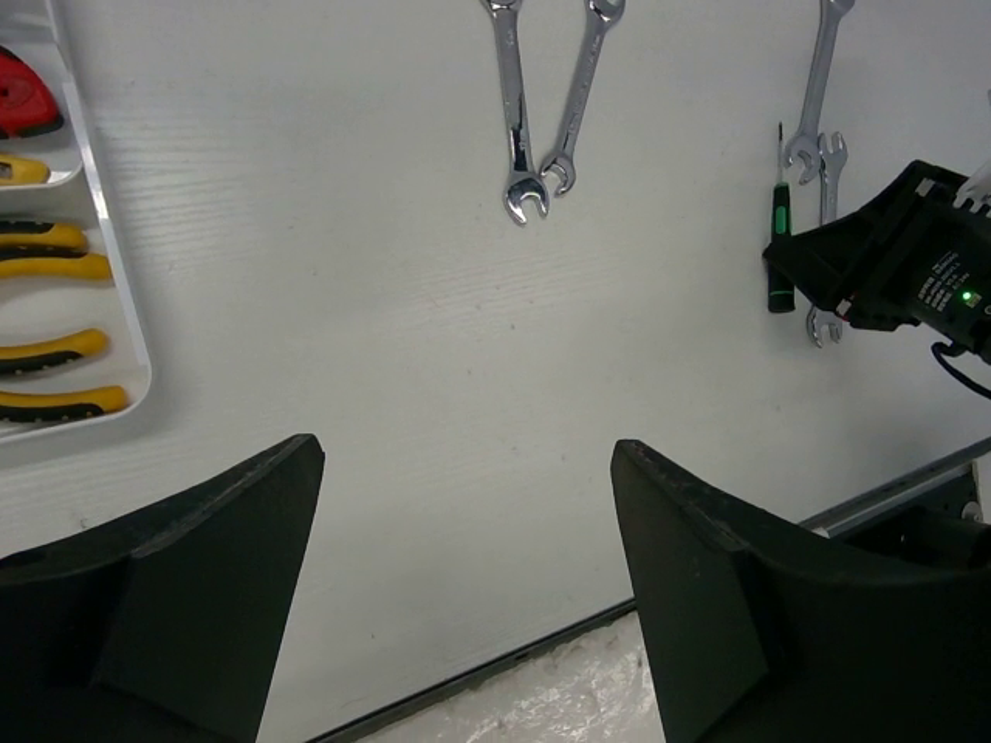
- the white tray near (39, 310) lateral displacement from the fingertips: Left 193 mm
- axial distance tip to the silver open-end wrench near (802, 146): 350 mm
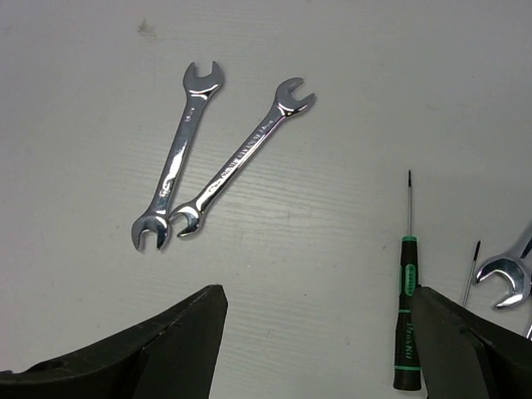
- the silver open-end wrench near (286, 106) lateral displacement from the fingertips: Left 23 mm
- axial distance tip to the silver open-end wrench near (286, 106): 187 mm
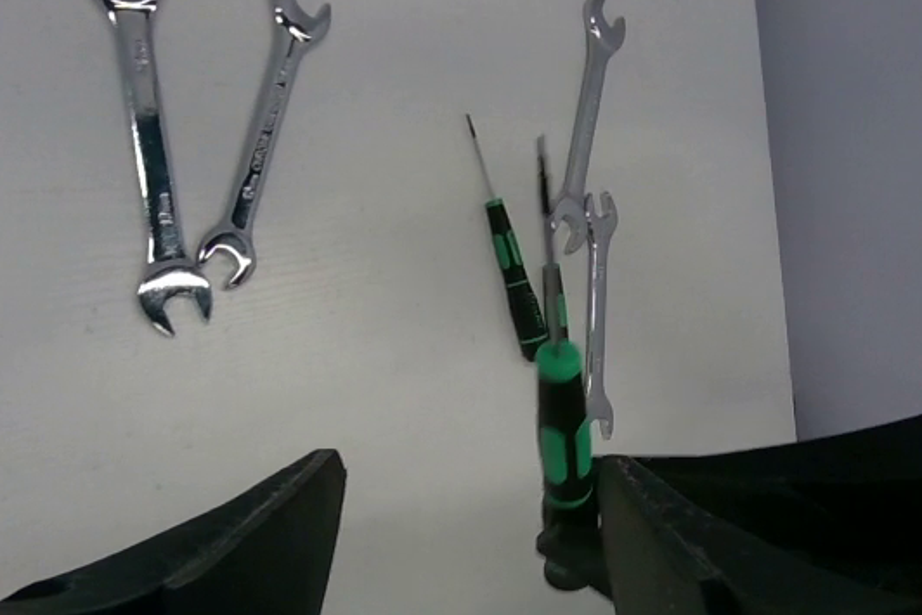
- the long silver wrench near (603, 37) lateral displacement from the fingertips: Right 76 mm
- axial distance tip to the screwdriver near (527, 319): 205 mm
